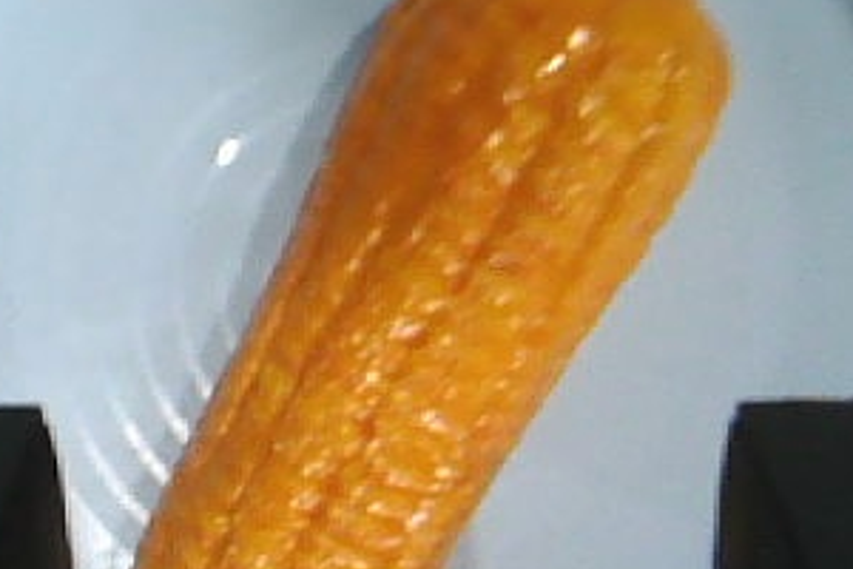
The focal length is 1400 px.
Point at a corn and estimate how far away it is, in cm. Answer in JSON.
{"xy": [541, 89], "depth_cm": 15.8}
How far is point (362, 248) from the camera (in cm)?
17.2
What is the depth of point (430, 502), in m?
0.174
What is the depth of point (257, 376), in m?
0.182
